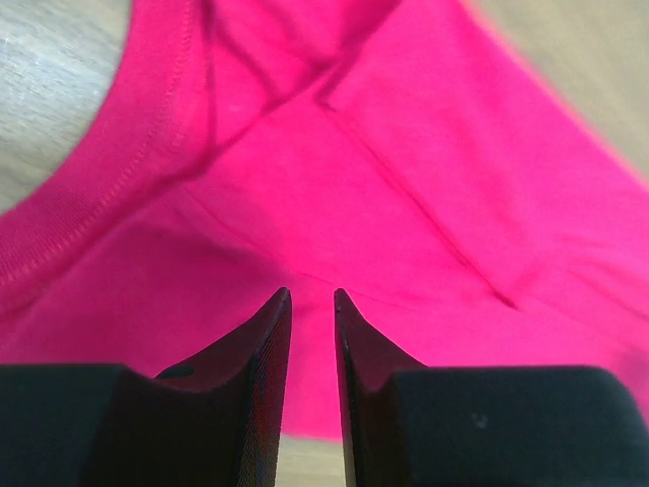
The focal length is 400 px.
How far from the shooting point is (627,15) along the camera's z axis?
25.9cm

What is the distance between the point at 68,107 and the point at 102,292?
63mm

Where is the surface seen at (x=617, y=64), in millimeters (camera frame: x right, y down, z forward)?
(197, -125, 266)

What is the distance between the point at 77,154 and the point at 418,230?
0.148 meters

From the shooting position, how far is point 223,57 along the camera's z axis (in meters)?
0.146

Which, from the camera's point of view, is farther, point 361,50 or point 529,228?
point 529,228

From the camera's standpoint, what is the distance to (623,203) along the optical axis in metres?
0.294

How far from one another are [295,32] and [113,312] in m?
0.125

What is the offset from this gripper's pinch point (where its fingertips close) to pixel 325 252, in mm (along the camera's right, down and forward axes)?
(5, -17, 29)

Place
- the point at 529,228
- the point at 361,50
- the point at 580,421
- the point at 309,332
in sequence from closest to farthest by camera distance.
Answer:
the point at 580,421, the point at 361,50, the point at 309,332, the point at 529,228

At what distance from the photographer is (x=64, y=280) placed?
13.4 centimetres

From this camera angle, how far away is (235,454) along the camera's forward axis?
6.1 centimetres

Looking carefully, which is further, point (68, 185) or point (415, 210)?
point (415, 210)

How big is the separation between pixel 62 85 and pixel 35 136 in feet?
0.061

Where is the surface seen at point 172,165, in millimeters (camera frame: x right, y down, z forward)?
(-56, -30, 145)

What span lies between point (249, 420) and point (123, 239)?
0.100 metres

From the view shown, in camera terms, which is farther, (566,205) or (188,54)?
(566,205)

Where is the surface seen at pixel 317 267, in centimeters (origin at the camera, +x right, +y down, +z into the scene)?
(-0.4, 0.8, 17.9)

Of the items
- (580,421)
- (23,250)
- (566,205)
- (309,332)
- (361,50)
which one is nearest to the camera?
(580,421)

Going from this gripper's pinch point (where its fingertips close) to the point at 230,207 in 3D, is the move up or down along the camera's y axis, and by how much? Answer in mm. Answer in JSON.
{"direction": "up", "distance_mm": 34}

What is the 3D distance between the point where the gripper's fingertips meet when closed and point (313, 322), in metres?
0.035

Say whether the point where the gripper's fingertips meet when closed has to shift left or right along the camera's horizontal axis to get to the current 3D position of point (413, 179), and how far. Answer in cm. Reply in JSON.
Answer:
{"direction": "right", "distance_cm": 4.6}

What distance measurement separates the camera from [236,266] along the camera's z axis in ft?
0.524

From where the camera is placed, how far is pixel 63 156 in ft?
0.433

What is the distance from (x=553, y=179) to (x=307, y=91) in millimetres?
181

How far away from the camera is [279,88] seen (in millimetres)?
157

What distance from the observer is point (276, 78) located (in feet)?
0.508
